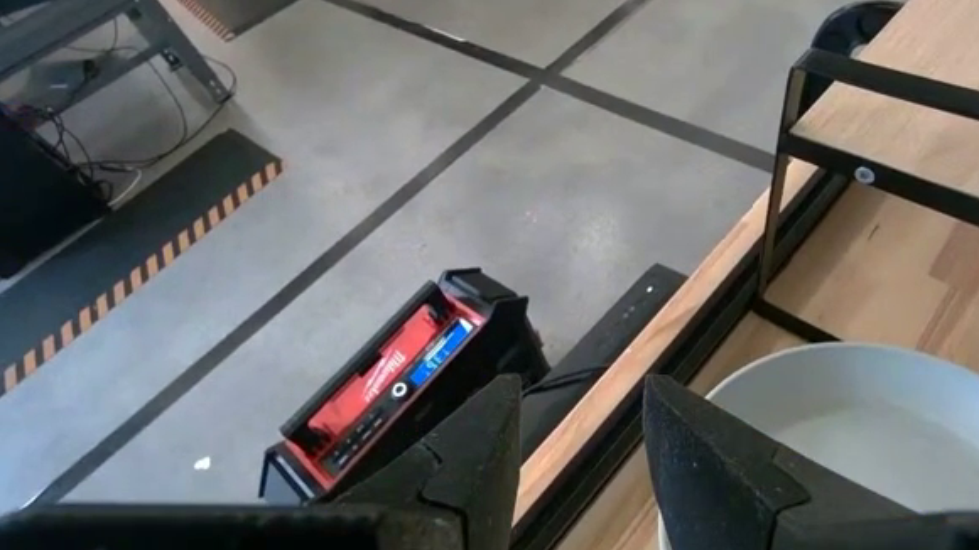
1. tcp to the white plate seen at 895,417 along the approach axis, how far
Roughly 15.4 centimetres.
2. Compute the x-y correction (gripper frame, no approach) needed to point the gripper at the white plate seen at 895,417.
Shift 17.8 centimetres right and 9.9 centimetres down.
